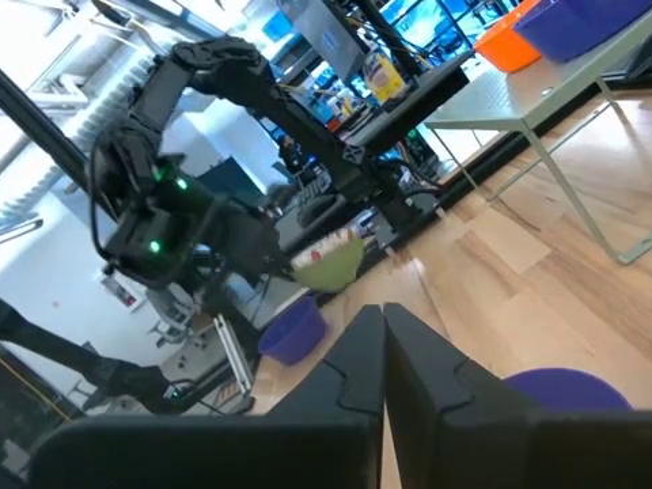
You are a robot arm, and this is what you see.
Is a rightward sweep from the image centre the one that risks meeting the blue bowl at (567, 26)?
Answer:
yes
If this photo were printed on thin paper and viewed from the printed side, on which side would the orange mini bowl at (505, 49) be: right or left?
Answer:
right
